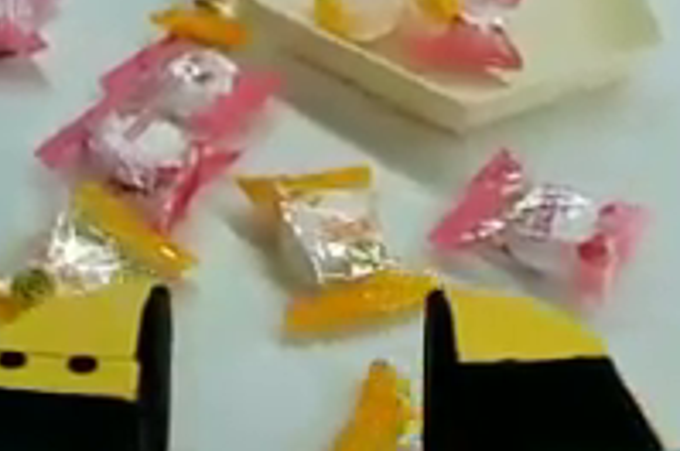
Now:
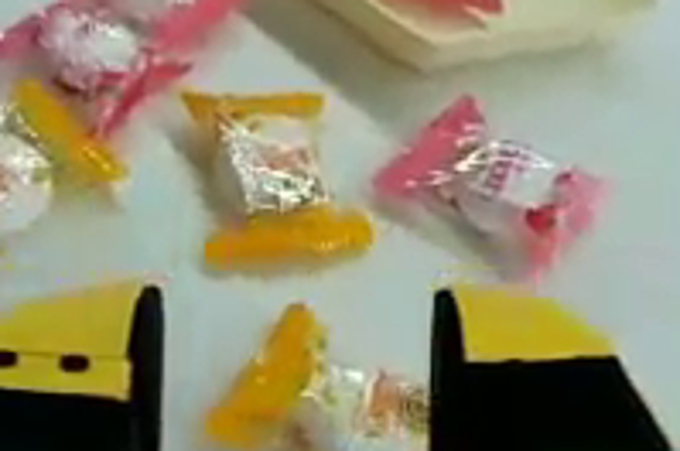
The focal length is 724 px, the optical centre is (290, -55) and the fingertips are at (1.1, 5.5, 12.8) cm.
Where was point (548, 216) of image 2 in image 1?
[599, 247]
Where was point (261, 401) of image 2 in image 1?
out of view
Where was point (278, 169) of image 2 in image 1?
[343, 239]
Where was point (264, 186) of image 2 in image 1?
[332, 256]
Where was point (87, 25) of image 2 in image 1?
[135, 126]
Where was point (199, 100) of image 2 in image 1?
[255, 184]
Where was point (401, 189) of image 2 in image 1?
[457, 243]
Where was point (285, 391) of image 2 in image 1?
[381, 441]
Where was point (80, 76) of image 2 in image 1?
[136, 175]
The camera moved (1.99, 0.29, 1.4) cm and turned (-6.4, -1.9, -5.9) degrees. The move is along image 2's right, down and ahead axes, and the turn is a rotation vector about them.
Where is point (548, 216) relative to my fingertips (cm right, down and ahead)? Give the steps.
Match in image 1: (599, 247)
Lens distortion: too large to triangulate
Estimated depth ≈ 20.2 cm
Right of the camera ≈ 7.9 cm
Down from the camera ≈ 8.4 cm
Offset = (right, down, depth) − fingertips = (7.9, 8.4, 20.2) − (1.1, 5.5, 12.8) = (6.8, 2.9, 7.4) cm
Between the fingers? no
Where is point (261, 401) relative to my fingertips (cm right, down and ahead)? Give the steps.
Match in image 1: out of view, so can't triangulate
Estimated depth ≈ 15.3 cm
Right of the camera ≈ -0.7 cm
Down from the camera ≈ 11.3 cm
Offset = (right, down, depth) − fingertips = (-0.7, 11.3, 15.3) − (1.1, 5.5, 12.8) = (-1.8, 5.8, 2.5) cm
Between the fingers? no
